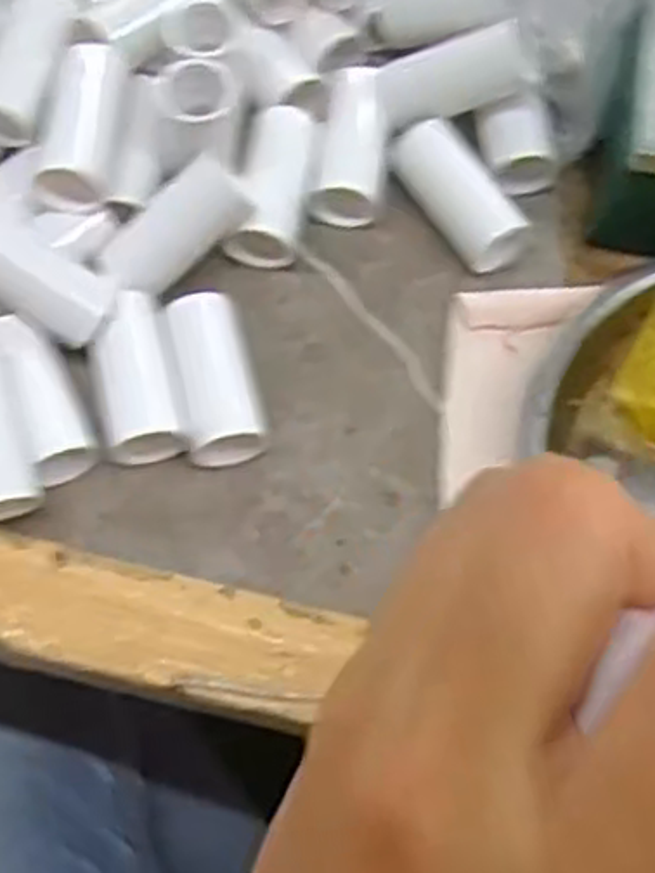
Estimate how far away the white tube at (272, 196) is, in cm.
34.7
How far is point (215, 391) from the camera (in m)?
0.317
